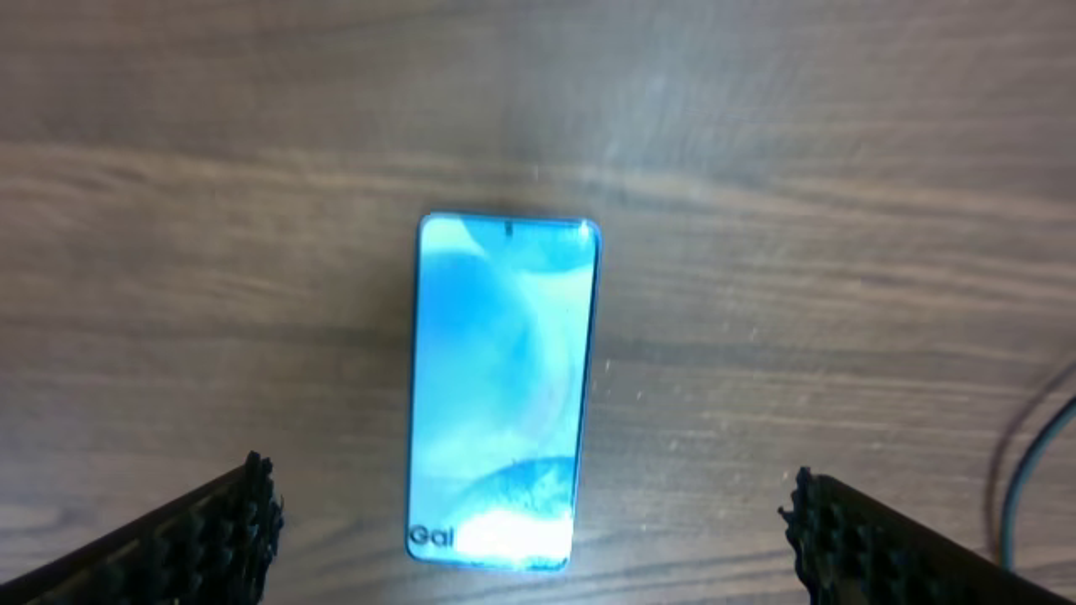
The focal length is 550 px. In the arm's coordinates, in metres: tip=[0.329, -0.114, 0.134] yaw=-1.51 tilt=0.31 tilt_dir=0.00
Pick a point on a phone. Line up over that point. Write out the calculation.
Phone: pixel (506, 283)
Going straight down, the gripper lands at: (530, 336)
Offset right in the image ≈ -0.010 m
Offset up in the image ≈ 0.022 m
Image right, in the arm's axes = (cos(yaw), sin(yaw)) = (cos(-1.51), sin(-1.51)) = (0.061, -0.998)
Image up, in the arm's axes = (-sin(yaw), cos(yaw)) = (0.998, 0.061)
Move = offset right · image right + offset up · image up = -0.010 · (0.061, -0.998) + 0.022 · (0.998, 0.061) = (0.021, 0.011) m
Target = tip + move = (0.329, -0.114) + (0.021, 0.011) = (0.350, -0.103) m
Distance to move = √(0.021² + 0.011²) = 0.024 m
Lined up before moving (within 0.02 m)? 0.024 ≥ 0.02, so no
